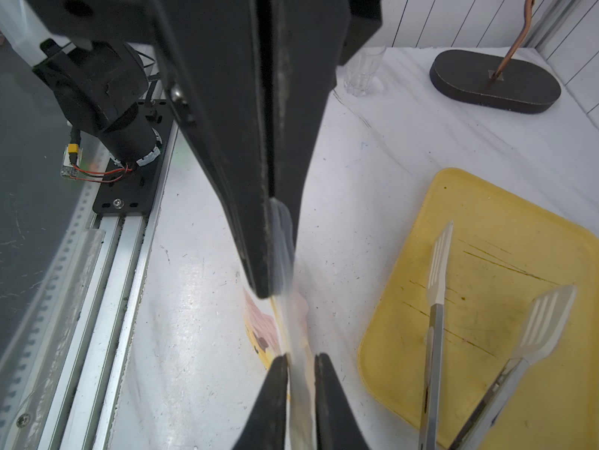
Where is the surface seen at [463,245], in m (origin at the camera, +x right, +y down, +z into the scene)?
(0.209, 0.024, 0.320)

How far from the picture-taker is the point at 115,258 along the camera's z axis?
0.304m

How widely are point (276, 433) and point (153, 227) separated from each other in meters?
0.316

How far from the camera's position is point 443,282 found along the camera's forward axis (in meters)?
0.252

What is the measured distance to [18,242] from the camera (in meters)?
0.306

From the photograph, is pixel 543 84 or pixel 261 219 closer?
pixel 261 219

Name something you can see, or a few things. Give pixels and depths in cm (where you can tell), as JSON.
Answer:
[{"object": "resealable bag", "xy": [262, 331]}, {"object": "small clear glass", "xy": [361, 74]}, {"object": "yellow tray", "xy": [496, 241], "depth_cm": 32.4}]

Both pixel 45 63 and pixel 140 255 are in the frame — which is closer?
pixel 45 63

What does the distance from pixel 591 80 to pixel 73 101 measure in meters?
0.794

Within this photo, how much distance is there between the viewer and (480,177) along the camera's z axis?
35.4cm

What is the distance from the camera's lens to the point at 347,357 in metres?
0.263

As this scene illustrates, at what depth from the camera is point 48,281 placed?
0.942 ft

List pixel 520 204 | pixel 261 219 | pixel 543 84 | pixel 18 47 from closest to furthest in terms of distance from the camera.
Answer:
1. pixel 261 219
2. pixel 18 47
3. pixel 520 204
4. pixel 543 84

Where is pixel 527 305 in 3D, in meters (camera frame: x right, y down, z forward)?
(0.263, 0.087, 0.290)

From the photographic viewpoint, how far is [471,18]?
511mm

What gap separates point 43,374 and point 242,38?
35.4cm

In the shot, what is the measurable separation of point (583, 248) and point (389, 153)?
0.271 metres

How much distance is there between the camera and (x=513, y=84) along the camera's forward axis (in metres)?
0.441
